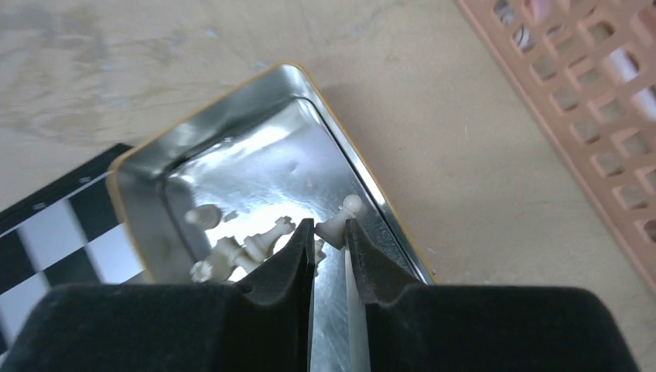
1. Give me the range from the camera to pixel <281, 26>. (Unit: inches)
9in
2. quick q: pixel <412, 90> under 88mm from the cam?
no
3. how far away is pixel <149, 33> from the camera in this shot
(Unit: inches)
9in
